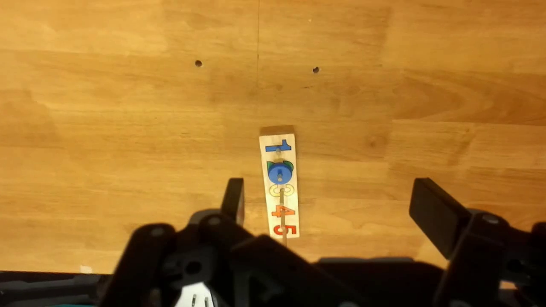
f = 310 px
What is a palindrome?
A palindrome is a word or phrase that reads the same forwards and backwards.
Which is the far one, the blue disk @ <280, 173> or point <156, 262>?
The blue disk @ <280, 173>
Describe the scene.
A narrow, light-coloured strip with colourful numerals lies on a wooden surface, with a round blue piece on it. Black gripper parts fill the lower edge of the view. Two small dark holes are visible in the wood above the strip.
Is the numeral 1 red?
No, it's blue.
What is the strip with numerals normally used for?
Learning to count
Does the table @ <127, 127> lie beyond 0.3 m of the camera?
Yep
